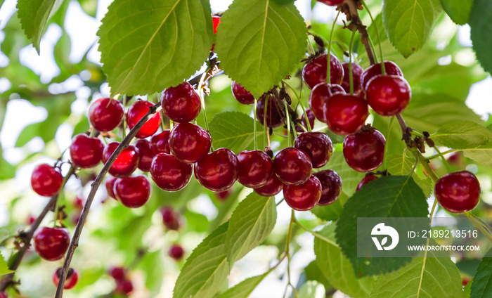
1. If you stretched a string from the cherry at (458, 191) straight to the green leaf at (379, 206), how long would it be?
3.9 cm.
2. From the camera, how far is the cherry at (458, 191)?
26.8 cm.
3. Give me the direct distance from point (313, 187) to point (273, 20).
8.1 cm.
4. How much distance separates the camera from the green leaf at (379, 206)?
25.8 cm.
